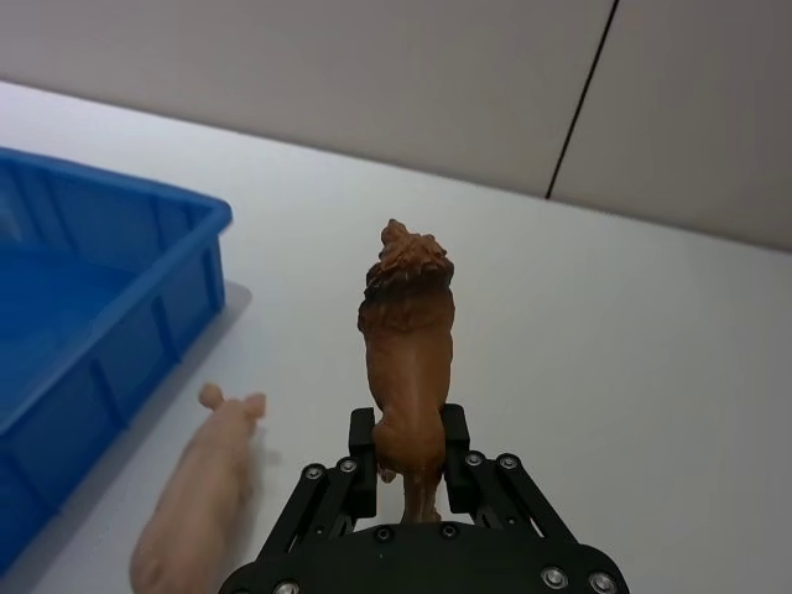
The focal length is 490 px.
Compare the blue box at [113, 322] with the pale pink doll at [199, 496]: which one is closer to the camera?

The pale pink doll.

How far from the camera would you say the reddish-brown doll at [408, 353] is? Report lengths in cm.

16.3cm.

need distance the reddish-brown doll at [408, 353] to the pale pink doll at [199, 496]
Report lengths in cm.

9.7cm.

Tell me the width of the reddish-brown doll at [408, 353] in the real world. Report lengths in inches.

1.1in.

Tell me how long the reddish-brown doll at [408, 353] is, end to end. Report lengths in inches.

3.2in.

